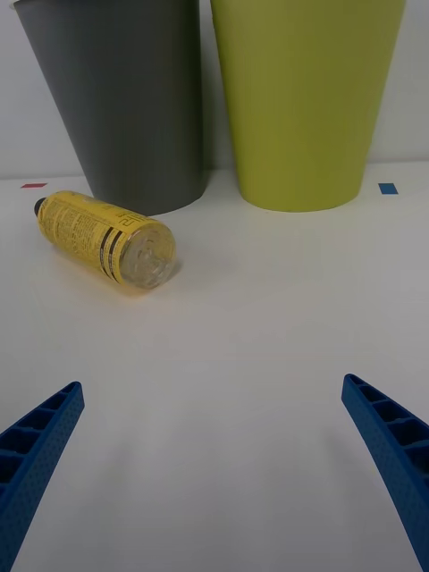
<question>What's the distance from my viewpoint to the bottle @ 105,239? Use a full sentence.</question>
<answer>The distance from the camera to the bottle @ 105,239 comes out to 28.8 cm.</answer>
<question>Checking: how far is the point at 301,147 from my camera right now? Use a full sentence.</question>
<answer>From where the picture was taken, the point at 301,147 is about 36.8 cm away.</answer>
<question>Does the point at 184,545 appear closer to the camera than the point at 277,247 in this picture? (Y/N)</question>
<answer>Y</answer>
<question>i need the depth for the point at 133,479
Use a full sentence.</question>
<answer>The image puts the point at 133,479 at a depth of 18.2 cm.</answer>
